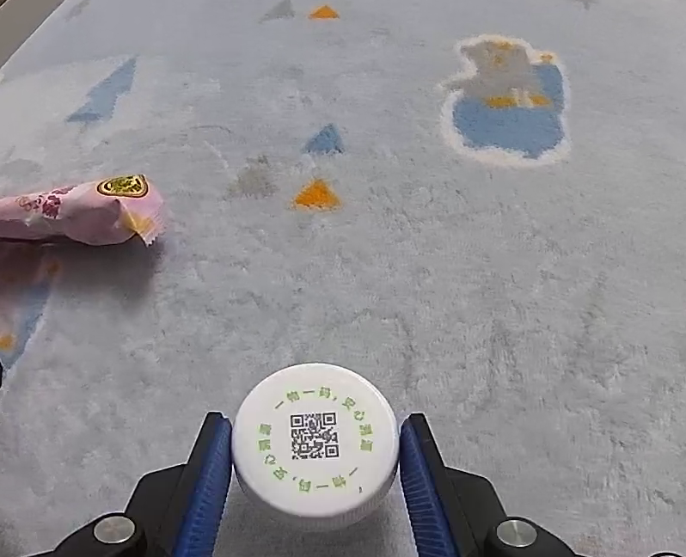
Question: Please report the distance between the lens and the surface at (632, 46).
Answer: 8.8 in.

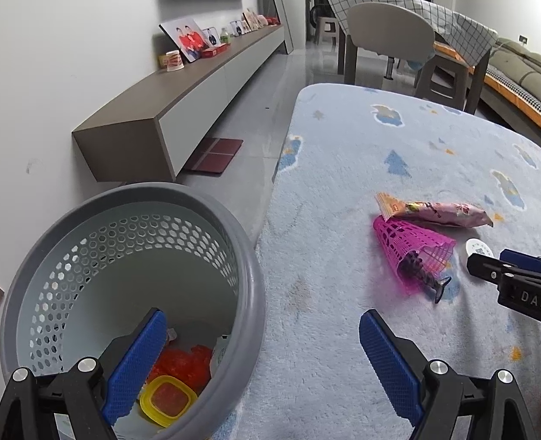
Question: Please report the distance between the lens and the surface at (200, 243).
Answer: 10.7 in.

